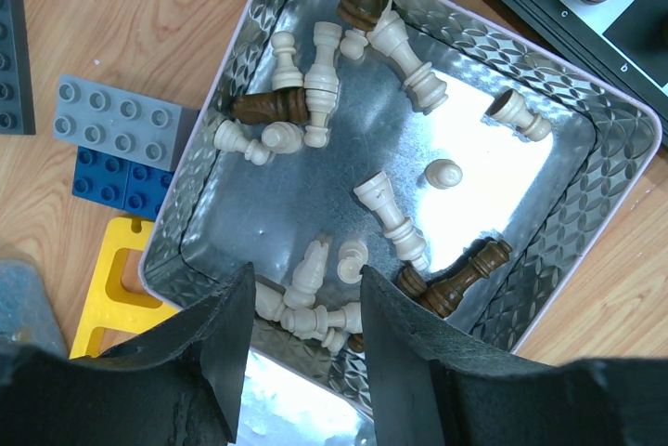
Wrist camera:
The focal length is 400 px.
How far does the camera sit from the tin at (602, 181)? 6.9 inches.
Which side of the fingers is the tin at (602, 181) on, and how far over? Right by 5.1 inches.
